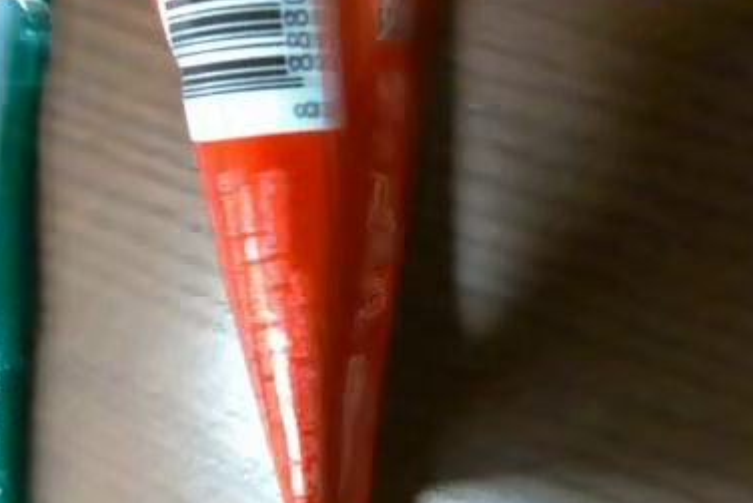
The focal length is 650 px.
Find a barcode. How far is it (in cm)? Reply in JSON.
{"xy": [239, 19], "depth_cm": 6.2}
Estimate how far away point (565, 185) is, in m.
0.075
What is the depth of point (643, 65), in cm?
6.8
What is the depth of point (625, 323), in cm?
7.9
